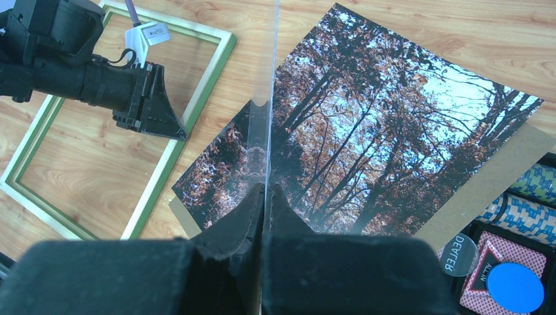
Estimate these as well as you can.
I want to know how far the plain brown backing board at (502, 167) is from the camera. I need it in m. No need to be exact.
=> 0.29 m
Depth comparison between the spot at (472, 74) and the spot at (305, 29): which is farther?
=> The spot at (305, 29)
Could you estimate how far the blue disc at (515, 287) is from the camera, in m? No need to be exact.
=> 0.30 m
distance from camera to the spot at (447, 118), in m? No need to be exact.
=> 0.33 m
